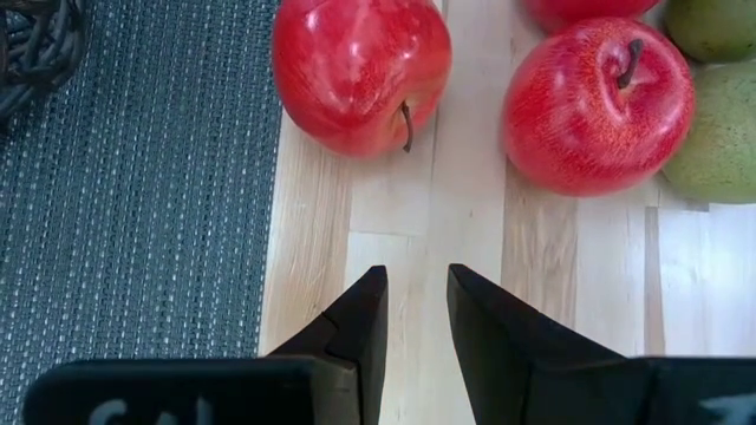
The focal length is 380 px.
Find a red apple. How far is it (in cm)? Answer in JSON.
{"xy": [360, 48], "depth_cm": 15.1}
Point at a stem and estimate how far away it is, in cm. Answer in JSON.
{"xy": [636, 45], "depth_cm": 15.8}
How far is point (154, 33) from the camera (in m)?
0.21
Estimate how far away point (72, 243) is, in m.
0.19
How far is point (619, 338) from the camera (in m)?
0.22
